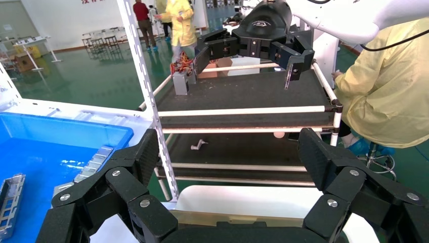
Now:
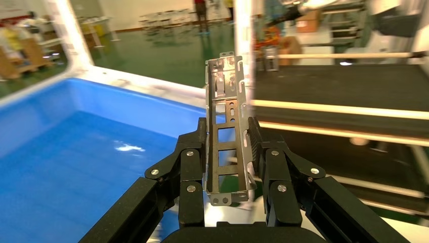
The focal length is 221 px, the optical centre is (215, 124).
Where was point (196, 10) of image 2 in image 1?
[139, 26]
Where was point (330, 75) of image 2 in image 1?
[250, 83]
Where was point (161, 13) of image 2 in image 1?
[105, 31]
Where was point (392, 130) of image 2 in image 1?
[287, 123]
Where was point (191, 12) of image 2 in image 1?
[136, 29]
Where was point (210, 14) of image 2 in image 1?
[157, 29]
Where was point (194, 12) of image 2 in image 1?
[139, 28]
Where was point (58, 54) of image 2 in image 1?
out of view
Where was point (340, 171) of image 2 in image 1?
[263, 161]
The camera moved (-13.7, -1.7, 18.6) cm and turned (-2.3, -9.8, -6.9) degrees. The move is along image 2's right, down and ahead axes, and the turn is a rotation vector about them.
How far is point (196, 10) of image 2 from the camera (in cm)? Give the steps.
Same point in image 1: (139, 26)
Lens distortion: small
Corrected for the turn = (139, 26) rotated by (2.3, 9.8, 6.9) degrees = (191, 13)
Parallax in x = 191 - 196 = -5 px, too small to triangulate
Depth ≈ 539.0 cm
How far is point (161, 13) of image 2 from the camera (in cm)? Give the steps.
Same point in image 1: (105, 31)
Lens distortion: small
Corrected for the turn = (105, 31) rotated by (2.3, 9.8, 6.9) degrees = (159, 17)
Parallax in y = 17 - 13 = 4 px, too small to triangulate
Depth ≈ 572.7 cm
